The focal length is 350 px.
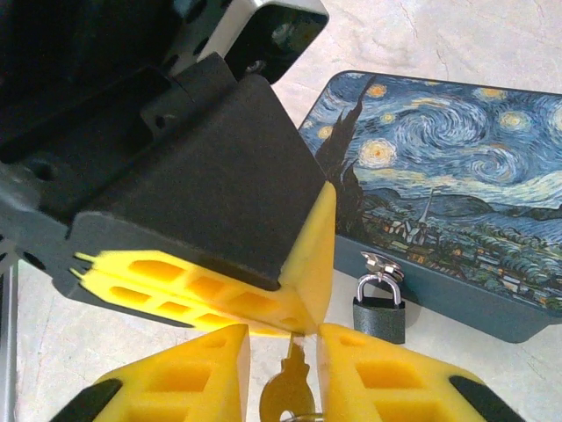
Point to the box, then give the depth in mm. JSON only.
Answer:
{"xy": [457, 175], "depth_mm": 188}

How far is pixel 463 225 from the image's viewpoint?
17.3 centimetres

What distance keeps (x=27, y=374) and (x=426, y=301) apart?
334 millimetres

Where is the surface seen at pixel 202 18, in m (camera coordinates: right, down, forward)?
(-0.017, -0.043, 0.077)

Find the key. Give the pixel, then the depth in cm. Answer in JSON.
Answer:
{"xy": [285, 395], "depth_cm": 9.2}

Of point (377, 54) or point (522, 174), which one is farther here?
point (377, 54)

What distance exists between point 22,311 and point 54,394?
103mm

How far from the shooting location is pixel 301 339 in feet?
0.314

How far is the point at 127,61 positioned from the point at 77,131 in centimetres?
1.9

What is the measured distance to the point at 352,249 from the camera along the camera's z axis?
199 millimetres

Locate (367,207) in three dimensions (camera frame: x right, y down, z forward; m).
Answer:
(0.051, -0.003, 0.195)

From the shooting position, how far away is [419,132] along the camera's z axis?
21.0 centimetres

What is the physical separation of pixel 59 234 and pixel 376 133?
19.8 cm

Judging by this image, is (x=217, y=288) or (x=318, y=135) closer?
(x=217, y=288)

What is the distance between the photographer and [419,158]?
0.201m

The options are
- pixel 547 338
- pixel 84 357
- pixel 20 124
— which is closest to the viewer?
pixel 20 124

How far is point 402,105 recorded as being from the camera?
0.734ft

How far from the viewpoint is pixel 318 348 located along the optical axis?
3.41 inches

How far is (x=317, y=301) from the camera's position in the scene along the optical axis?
86 mm
